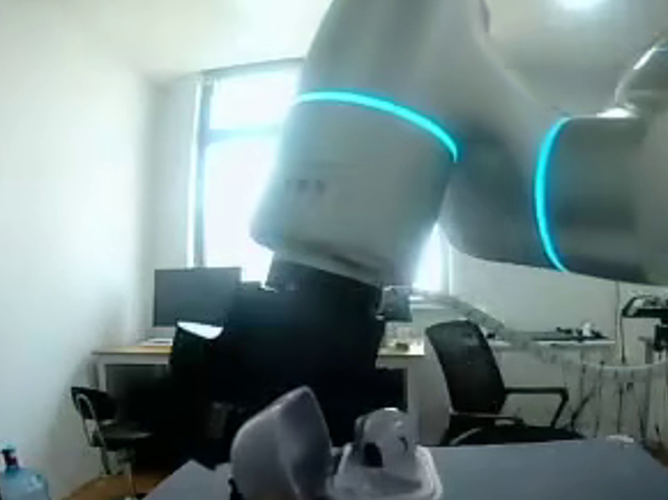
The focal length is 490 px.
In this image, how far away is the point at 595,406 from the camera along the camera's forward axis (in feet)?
7.546

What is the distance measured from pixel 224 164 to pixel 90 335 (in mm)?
1462

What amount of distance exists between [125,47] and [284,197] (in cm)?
308.3

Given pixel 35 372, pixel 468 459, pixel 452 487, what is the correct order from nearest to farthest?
pixel 452 487, pixel 468 459, pixel 35 372

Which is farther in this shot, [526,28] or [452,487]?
[526,28]

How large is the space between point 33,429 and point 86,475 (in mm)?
515

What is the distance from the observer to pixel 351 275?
0.227m

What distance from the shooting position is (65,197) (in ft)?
7.540

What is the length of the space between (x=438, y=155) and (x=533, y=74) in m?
3.254

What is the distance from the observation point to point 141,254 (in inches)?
120.96

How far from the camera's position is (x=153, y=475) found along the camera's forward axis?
2.322 metres

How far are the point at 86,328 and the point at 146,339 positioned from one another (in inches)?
25.62

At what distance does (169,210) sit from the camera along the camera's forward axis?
10.676 feet

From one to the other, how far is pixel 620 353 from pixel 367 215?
9.261 ft

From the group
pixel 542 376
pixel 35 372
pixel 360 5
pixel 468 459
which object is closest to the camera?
pixel 360 5

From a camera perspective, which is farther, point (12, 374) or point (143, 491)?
point (143, 491)

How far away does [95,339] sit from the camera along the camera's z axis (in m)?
2.489

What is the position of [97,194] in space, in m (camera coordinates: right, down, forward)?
(-1.373, -0.368, 2.596)

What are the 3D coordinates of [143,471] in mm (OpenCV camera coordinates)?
(-1103, 1190, 2379)

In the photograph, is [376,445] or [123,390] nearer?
[376,445]

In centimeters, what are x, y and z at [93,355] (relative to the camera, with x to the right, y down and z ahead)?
(-126.8, 49.9, 227.3)

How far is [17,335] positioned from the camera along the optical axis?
6.123 ft

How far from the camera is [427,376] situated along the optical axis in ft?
7.440
